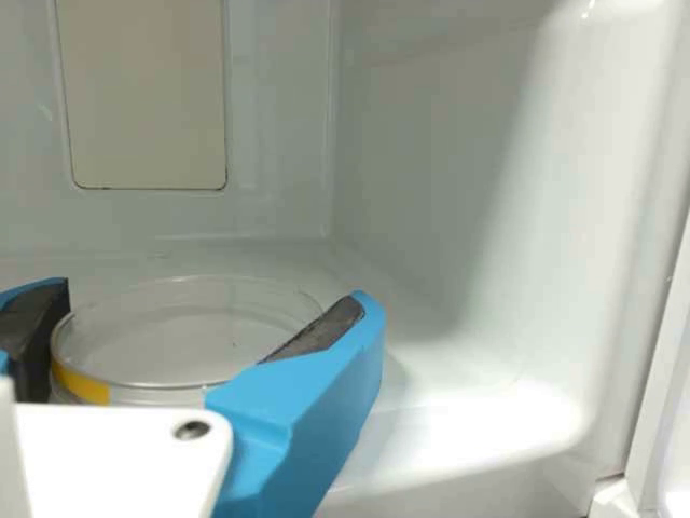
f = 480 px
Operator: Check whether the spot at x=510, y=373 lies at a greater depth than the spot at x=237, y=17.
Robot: no
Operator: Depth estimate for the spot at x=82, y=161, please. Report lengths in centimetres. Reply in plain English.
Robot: The spot at x=82, y=161 appears at a camera distance of 32.7 cm.
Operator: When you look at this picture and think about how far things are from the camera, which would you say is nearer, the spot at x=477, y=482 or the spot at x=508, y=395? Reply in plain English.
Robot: Weighing the spot at x=477, y=482 against the spot at x=508, y=395 for camera distance, the nearer is the spot at x=477, y=482.
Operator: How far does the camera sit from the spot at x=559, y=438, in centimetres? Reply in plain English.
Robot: The spot at x=559, y=438 is at a depth of 13.6 cm.
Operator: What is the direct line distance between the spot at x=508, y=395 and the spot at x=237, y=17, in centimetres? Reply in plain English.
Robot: The 3D distance between the spot at x=508, y=395 and the spot at x=237, y=17 comes to 28.2 cm.
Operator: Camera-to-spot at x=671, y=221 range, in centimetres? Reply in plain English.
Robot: From the lens, the spot at x=671, y=221 is about 12.3 cm away.
